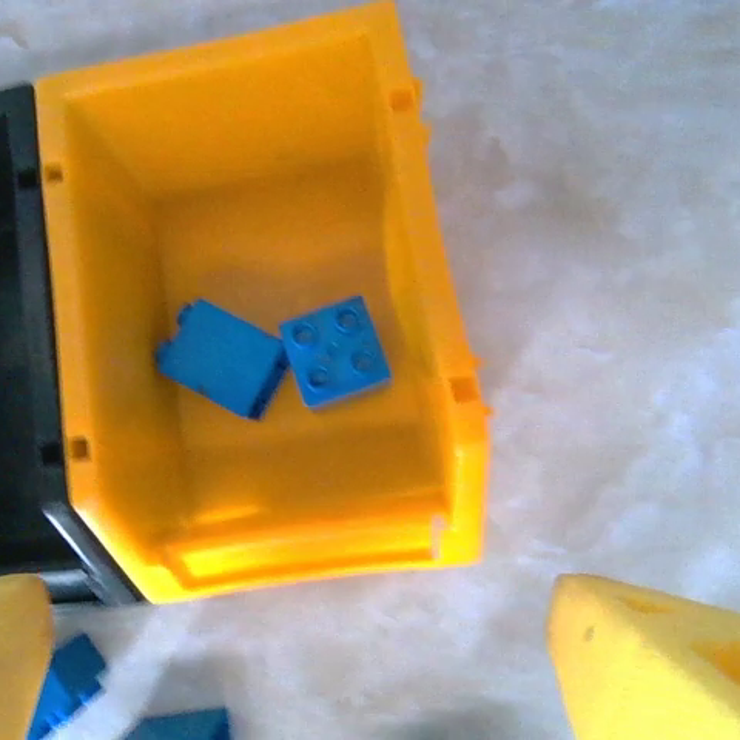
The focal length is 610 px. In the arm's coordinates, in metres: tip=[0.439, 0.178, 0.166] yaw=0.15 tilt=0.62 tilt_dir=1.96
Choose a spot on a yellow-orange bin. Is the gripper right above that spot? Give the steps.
Yellow-orange bin: at (420, 201)
Spot straight below the gripper: (353, 532)
Gap right in the picture ≈ 0.025 m
Gap up in the picture ≈ 0.098 m
Picture right, in the arm's axes = (cos(yaw), sin(yaw)) = (cos(0.15), sin(0.15)) = (0.989, 0.149)
Picture up, in the arm's axes = (-sin(yaw), cos(yaw)) = (-0.149, 0.989)
Move = gap right · picture right + gap up · picture up = 0.025 · (0.989, 0.149) + 0.098 · (-0.149, 0.989) = (0.010, 0.101) m
Target = tip + move = (0.439, 0.178) + (0.010, 0.101) = (0.449, 0.279) m
Distance to move = √(0.010² + 0.101²) = 0.101 m
Lined up (within 0.02 m)? 0.101 ≥ 0.02, so no
